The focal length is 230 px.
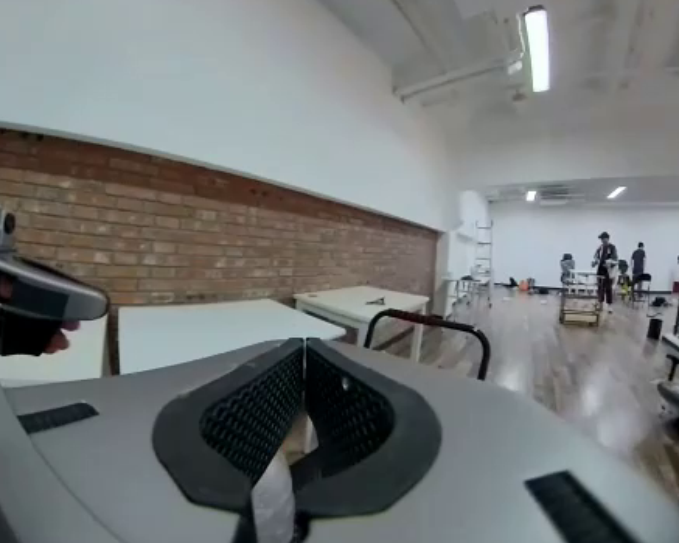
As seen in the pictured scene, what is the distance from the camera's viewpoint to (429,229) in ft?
10.36

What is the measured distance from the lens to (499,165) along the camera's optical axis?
114.35 inches

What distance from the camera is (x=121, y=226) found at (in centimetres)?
72.0

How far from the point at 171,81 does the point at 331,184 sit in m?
1.08

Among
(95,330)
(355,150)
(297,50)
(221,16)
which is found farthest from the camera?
(355,150)

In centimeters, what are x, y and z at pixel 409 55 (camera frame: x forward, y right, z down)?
(180.9, 83.0, -218.8)

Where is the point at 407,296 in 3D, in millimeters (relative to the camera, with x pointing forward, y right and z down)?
(1774, 510, 191)

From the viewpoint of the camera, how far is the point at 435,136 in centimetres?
295.1

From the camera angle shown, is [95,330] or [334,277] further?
[334,277]

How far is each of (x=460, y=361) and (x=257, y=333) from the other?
2.24m

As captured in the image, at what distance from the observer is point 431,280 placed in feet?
11.54

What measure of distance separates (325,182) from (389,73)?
1.70 meters

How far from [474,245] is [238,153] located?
5.28 meters

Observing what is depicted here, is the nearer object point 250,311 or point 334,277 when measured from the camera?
point 250,311

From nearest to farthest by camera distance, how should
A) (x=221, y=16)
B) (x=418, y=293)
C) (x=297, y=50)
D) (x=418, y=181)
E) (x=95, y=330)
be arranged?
1. (x=95, y=330)
2. (x=221, y=16)
3. (x=297, y=50)
4. (x=418, y=181)
5. (x=418, y=293)

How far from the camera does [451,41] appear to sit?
1.61 metres

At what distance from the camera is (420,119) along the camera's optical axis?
8.297 feet

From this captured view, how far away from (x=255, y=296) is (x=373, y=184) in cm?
126.5

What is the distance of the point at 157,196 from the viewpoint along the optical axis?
81.4cm

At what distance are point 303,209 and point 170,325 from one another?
105.5 centimetres

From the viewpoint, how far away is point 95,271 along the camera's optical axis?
664 millimetres

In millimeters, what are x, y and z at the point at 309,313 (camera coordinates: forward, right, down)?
(1482, -181, 267)

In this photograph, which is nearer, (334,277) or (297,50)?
(297,50)
